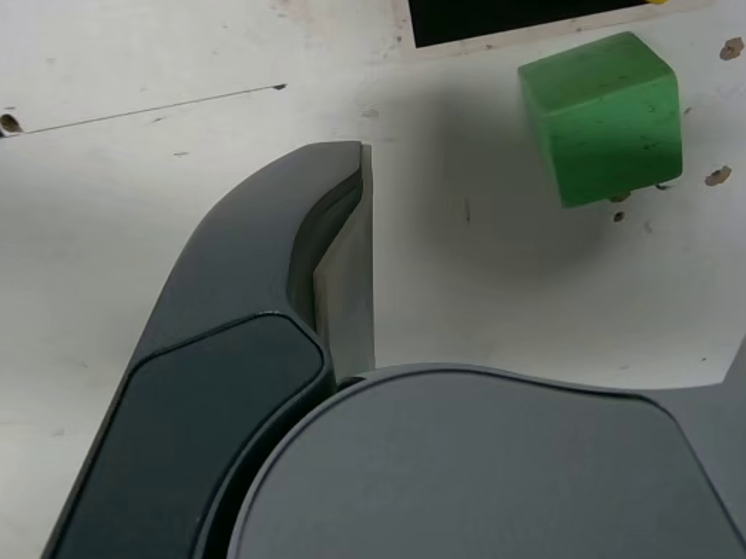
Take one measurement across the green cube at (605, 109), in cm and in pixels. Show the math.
True size ≈ 5.4 cm
Endpoints: (583, 44), (633, 189)
Size in the image = sqrt((633 - 583)^2 + (189 - 44)^2) = 153 px
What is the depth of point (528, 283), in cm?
26.8
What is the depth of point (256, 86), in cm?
21.1
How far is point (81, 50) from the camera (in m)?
0.203
